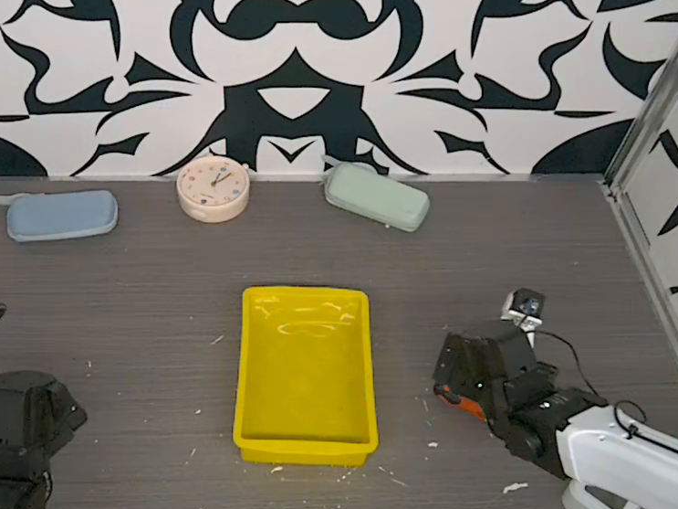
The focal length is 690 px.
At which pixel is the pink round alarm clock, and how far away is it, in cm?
(213, 191), 118.6 cm
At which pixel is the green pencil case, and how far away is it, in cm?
(359, 188), 119.5 cm
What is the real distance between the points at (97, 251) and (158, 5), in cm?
40.2
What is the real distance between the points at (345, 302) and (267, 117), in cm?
35.6
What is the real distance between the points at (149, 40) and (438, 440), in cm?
72.7
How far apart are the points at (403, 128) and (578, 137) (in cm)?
30.9
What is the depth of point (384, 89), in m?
1.14
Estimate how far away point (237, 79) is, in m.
1.13
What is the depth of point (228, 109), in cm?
117.5
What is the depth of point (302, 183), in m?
1.22
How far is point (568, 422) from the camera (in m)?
0.63
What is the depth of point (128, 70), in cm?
111.5
